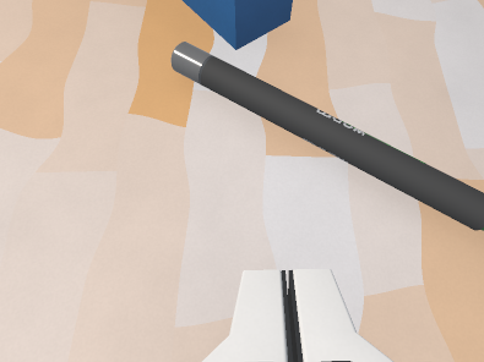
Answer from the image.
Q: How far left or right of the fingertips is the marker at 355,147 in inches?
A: Right: 0.9 inches
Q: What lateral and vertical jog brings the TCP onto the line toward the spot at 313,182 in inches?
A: Right: 0.4 inches, then up: 0.5 inches
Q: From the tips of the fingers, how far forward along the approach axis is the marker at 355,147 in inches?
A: About 1.5 inches
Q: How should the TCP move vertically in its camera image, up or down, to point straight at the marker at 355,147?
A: Up
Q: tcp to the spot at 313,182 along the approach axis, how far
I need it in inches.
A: About 1.4 inches
